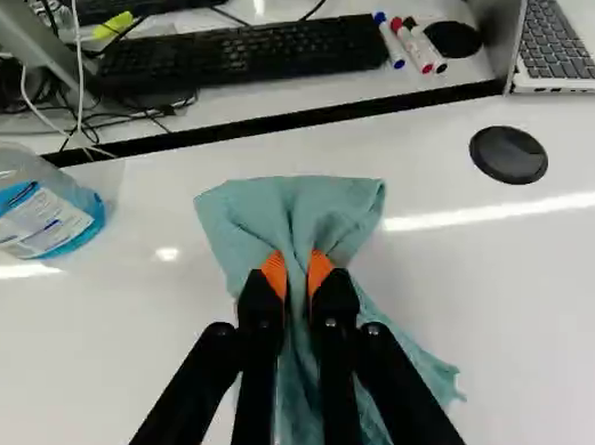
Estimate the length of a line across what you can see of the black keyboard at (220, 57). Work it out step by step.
Real size ≈ 43.0 cm
Endpoints: (98, 71), (382, 40)
Size in the image = √((382 − 98)² + (71 − 40)²) = 286 px
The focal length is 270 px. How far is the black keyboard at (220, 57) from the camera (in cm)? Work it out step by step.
Distance = focal length × real size / size in the image = 270 × 43.0 / 286 = 40.6 cm
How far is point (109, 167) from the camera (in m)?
0.385
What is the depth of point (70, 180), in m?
0.305
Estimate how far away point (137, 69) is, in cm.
40.7
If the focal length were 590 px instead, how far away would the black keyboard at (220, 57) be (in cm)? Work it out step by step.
Distance = focal length × real size / size in the image = 590 × 43.0 / 286 = 88.7 cm
